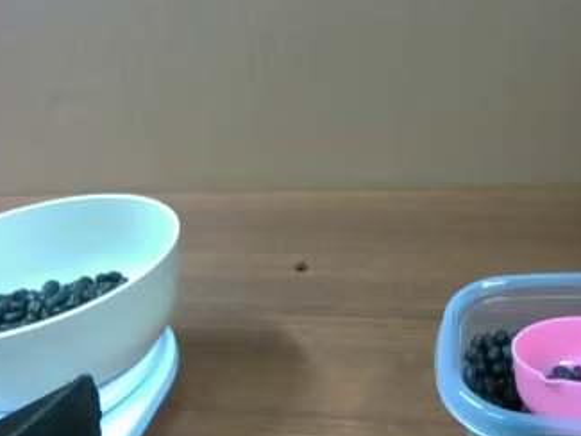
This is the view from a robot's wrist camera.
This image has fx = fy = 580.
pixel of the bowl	<33, 285>
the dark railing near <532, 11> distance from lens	not visible
